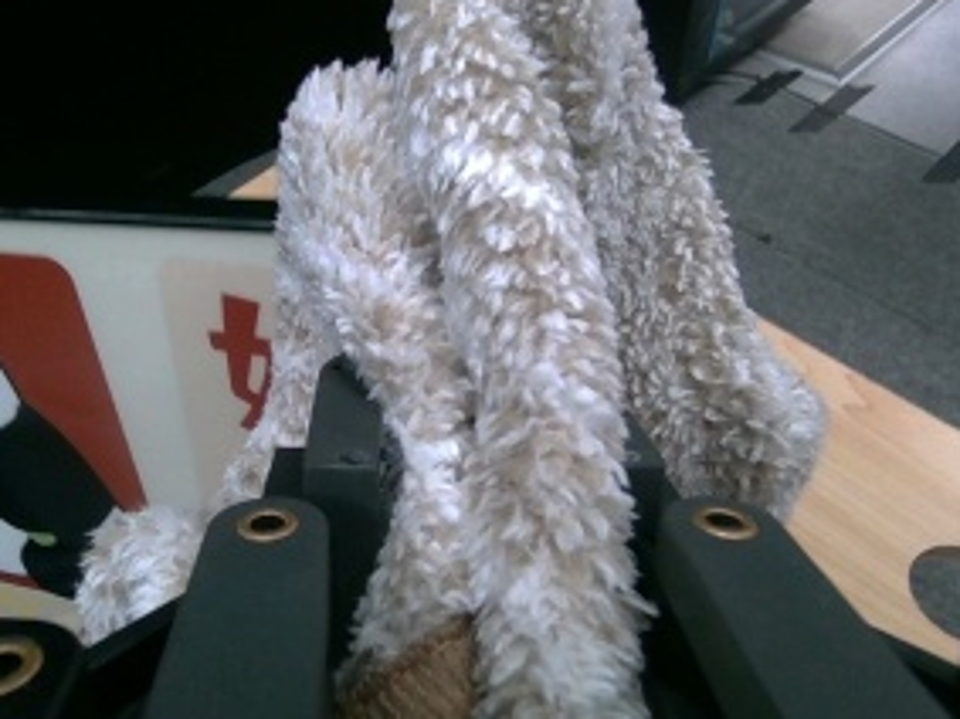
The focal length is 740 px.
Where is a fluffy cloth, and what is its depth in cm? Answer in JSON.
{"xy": [507, 242], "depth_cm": 7.9}
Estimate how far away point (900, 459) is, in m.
0.400
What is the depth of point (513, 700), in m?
0.067
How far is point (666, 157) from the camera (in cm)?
9.3
